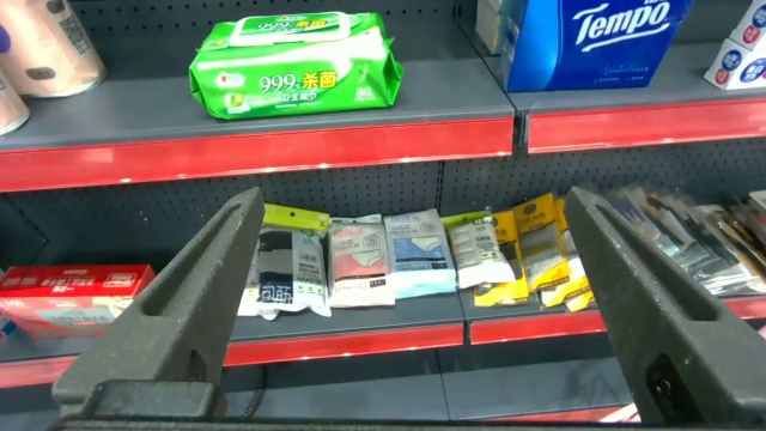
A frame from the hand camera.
Width of the white pack seen at [482, 265] please. Roughly is fine. Spell it out.
four inches
For the red box and the green wipes pack seen at [306, 64], which is farther from the camera?
the red box
What is the true 3D distance from the white pack seen at [482, 265] to the green wipes pack seen at [306, 64]? Roughly is fine. Spell it out.
twenty inches
